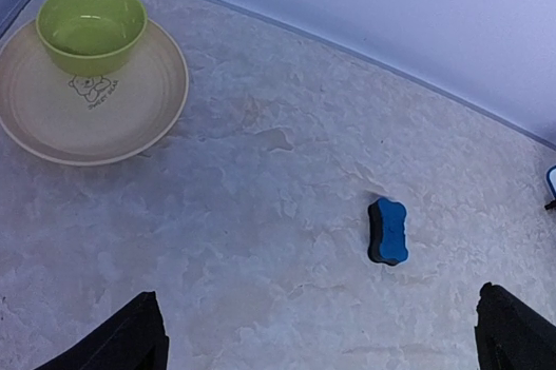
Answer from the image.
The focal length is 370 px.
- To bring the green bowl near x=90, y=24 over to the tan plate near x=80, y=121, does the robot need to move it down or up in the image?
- Down
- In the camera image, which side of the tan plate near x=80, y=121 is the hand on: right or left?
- Right
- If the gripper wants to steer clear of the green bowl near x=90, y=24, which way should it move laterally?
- Right
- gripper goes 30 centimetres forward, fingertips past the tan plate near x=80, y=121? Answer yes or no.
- Yes
